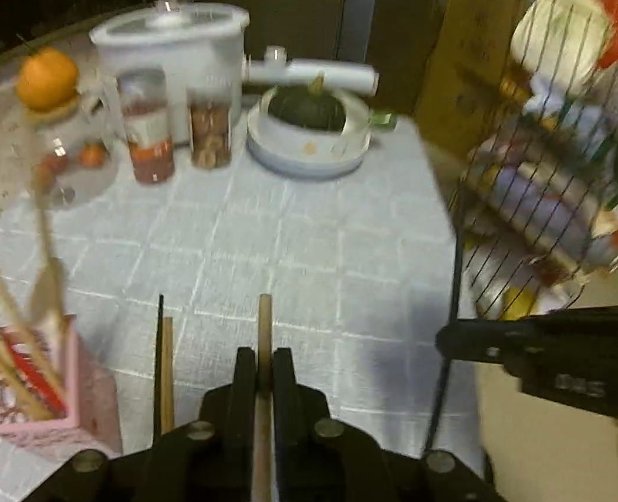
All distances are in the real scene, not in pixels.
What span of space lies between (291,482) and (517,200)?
556mm

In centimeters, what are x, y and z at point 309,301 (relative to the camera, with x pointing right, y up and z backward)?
(0.1, -4.8, -34.4)

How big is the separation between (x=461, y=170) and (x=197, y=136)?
88.7cm

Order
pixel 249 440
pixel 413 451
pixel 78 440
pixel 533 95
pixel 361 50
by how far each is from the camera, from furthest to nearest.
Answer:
pixel 361 50, pixel 533 95, pixel 413 451, pixel 78 440, pixel 249 440

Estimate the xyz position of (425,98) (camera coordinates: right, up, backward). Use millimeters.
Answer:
(389, 495, -1059)

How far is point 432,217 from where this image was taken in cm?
46.0

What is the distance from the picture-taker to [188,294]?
32.8 cm

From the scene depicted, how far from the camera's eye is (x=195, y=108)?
40.2 cm

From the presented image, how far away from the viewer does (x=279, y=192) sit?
0.45 m

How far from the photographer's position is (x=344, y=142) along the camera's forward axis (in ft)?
1.41

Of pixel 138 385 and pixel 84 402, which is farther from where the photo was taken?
pixel 138 385

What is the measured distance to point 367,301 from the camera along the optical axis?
355 millimetres

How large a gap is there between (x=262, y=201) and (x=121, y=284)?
7.56 inches

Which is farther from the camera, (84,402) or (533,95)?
(533,95)

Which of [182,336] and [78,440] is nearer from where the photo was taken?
[78,440]

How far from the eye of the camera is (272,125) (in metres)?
0.43

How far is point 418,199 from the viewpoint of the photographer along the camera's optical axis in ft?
1.57

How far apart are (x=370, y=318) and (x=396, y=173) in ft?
0.84

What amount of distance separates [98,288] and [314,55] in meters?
0.66

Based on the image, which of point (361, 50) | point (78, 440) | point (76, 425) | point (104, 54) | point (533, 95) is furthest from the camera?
point (361, 50)

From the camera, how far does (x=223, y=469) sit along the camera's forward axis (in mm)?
66

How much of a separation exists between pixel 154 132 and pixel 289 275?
0.23m

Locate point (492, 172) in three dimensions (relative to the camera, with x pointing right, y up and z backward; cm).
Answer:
(30.2, 13.0, -52.6)
